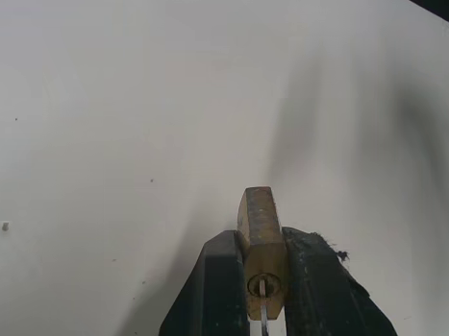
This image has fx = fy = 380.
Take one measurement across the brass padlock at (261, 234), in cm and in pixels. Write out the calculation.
Physical size ≈ 3.6 cm
Opposite edges: (255, 187), (272, 319)
Size in pixels = √((272 − 255)² + (319 − 187)²) = 133 px
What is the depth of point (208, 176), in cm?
16.1
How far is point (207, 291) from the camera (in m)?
0.069
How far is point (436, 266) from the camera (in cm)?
19.5
